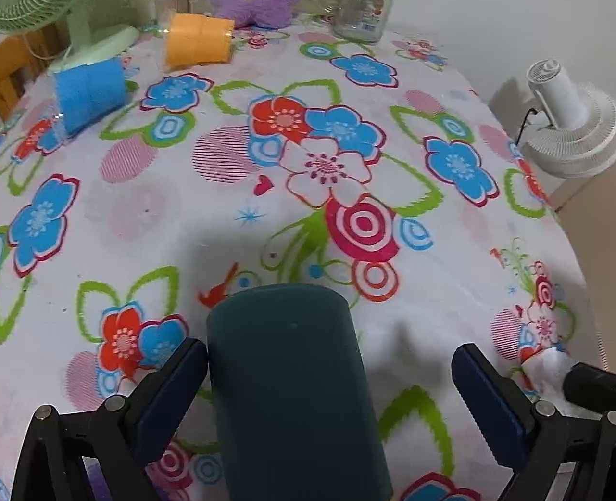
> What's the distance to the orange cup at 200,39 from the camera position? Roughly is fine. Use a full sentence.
The orange cup at 200,39 sits 24 centimeters from the camera.
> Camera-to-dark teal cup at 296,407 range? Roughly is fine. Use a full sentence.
From the viewpoint of this photo, the dark teal cup at 296,407 is 9 centimeters away.
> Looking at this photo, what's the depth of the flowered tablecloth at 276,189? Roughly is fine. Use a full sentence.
The z-distance from the camera to the flowered tablecloth at 276,189 is 20 centimeters.
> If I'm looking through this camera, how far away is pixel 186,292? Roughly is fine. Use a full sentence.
Pixel 186,292 has a depth from the camera of 16 centimeters.
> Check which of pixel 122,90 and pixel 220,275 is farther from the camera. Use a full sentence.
Checking pixel 122,90 against pixel 220,275, the farther from the camera turns out to be pixel 122,90.
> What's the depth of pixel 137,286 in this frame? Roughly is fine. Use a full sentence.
The range from the camera to pixel 137,286 is 16 centimeters.
